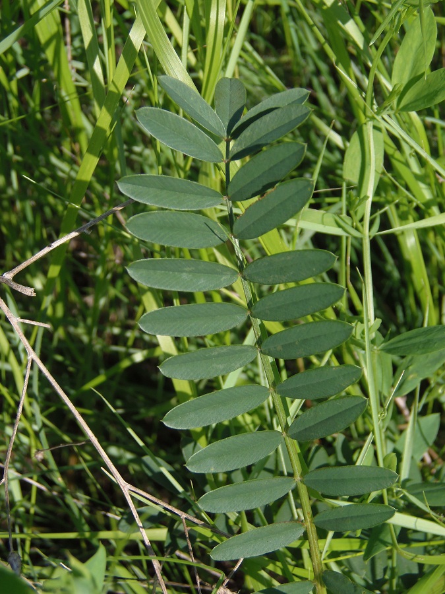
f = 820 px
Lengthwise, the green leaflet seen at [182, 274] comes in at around 3 centimetres.
